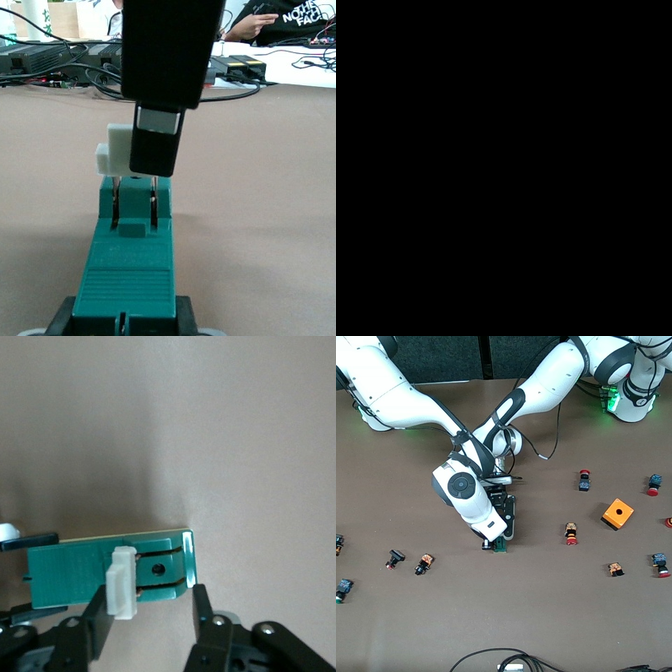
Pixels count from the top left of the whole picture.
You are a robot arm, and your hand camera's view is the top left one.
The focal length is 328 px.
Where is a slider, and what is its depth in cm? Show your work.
Location: (110, 154)
Endpoints: (117, 124), (119, 175)
Span in pixels = sqrt((119 - 117)**2 + (175 - 124)**2) = 51 px
Physical span ~ 2.7 cm
Distance = focal length * physical span / span in pixels = 328 * 2.7 / 51 = 17.4 cm
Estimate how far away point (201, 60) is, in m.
0.123
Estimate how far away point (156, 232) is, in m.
0.178
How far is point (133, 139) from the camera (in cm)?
15.4
